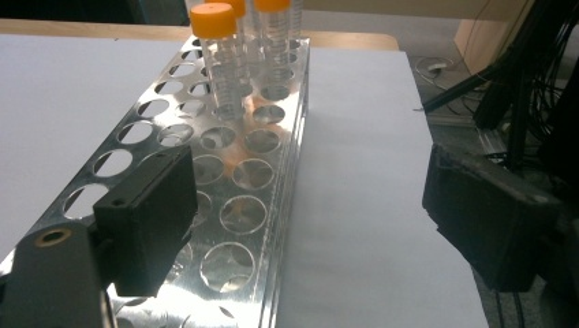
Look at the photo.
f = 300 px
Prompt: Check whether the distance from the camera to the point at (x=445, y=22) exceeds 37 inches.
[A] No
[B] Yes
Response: [B]

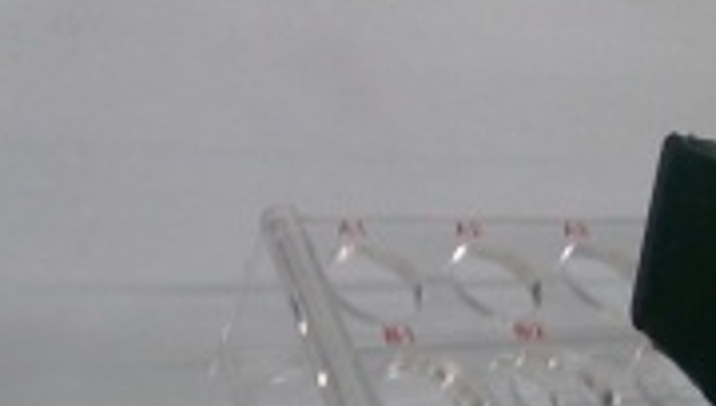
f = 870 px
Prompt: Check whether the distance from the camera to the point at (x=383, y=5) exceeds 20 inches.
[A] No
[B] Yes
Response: [A]

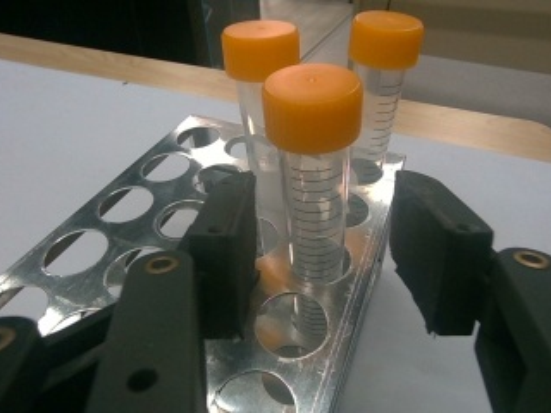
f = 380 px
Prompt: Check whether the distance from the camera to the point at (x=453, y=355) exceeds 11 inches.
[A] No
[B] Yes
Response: [A]

